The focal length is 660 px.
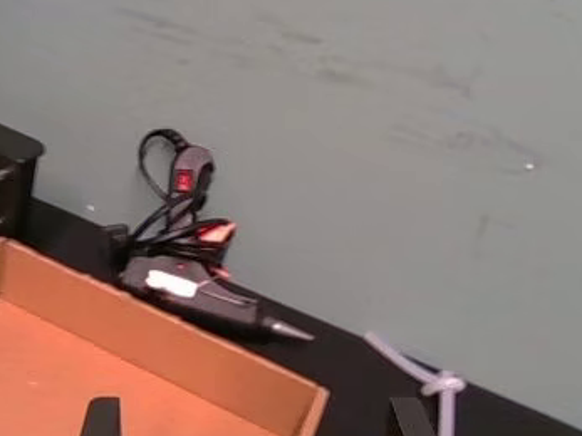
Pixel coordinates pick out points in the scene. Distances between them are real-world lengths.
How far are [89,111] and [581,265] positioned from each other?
0.330 metres

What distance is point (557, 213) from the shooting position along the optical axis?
0.389 meters

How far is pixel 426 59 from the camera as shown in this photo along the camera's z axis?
14.89 inches

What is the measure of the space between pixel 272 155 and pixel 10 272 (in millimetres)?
175

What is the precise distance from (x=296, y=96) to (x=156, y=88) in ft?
0.314

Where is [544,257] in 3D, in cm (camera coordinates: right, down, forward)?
(14.8, 2.3, 40.1)

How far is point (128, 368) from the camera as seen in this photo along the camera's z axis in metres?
0.361

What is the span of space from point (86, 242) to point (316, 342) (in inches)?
6.96

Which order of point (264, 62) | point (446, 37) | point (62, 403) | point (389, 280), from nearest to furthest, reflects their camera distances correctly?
point (62, 403) < point (446, 37) < point (264, 62) < point (389, 280)

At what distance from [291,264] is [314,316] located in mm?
42

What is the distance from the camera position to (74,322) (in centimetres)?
36.8

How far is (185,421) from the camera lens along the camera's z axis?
13.42 inches

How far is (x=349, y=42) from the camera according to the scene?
387 mm

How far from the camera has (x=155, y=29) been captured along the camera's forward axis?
41.9cm

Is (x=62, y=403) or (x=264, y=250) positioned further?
(x=264, y=250)

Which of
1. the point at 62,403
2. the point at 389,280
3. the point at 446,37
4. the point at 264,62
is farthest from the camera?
the point at 389,280

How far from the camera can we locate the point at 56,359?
1.147 ft

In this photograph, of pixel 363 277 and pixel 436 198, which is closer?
pixel 436 198

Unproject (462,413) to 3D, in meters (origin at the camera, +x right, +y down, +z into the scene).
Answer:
(0.105, 0.121, 0.418)

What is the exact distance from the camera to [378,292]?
0.441m

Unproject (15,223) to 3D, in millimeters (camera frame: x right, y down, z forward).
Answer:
(-159, 3, 369)

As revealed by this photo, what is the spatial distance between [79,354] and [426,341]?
0.734 feet

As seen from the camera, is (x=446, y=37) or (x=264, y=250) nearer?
(x=446, y=37)
